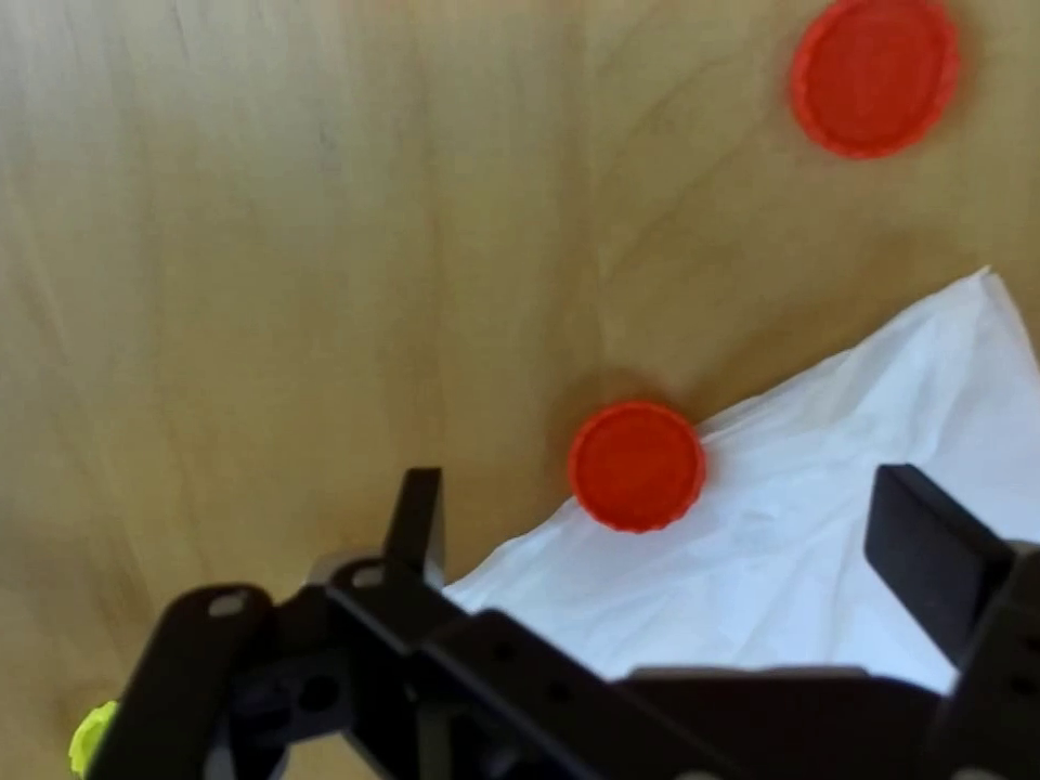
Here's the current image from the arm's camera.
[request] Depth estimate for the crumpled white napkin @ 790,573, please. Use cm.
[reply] 20.6 cm.
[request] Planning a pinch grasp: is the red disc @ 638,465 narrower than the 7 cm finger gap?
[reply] Yes.
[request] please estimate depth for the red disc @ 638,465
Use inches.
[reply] 7.4 in.
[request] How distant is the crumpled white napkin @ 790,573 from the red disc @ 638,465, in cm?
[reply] 5.5 cm.
